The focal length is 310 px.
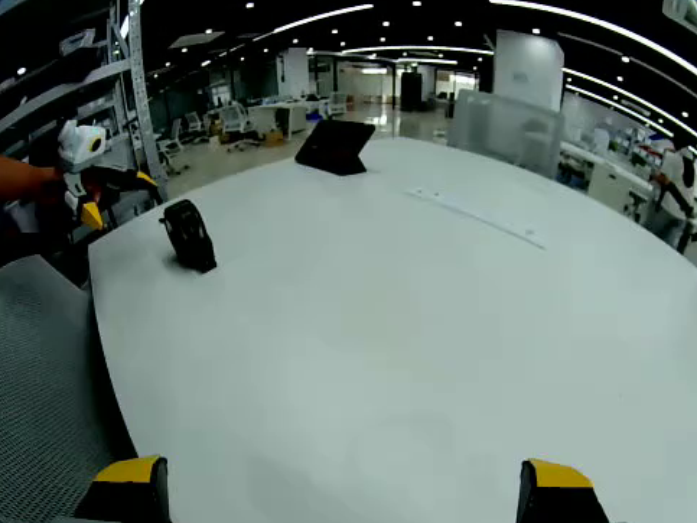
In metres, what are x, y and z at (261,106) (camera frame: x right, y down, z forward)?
(-1.372, -2.593, 4.419)

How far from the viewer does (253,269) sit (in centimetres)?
37.8

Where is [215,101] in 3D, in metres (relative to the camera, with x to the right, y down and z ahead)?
(-2.610, -3.347, 5.192)

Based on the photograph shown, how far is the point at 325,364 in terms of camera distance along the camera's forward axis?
254 mm

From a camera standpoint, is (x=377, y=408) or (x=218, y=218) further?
(x=218, y=218)

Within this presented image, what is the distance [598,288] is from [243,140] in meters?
5.020

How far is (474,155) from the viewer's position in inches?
36.91

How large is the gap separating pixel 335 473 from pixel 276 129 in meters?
4.950

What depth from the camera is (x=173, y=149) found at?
448.1 cm

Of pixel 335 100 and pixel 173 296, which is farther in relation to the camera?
pixel 335 100

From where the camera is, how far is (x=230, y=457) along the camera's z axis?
0.586 ft

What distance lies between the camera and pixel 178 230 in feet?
1.244

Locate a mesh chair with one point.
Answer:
(7, 421)

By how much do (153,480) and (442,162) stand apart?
88.6cm

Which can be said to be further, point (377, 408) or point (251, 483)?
point (377, 408)

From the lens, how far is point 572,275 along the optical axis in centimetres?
37.0

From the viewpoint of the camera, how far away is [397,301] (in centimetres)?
32.4

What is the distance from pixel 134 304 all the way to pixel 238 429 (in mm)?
250
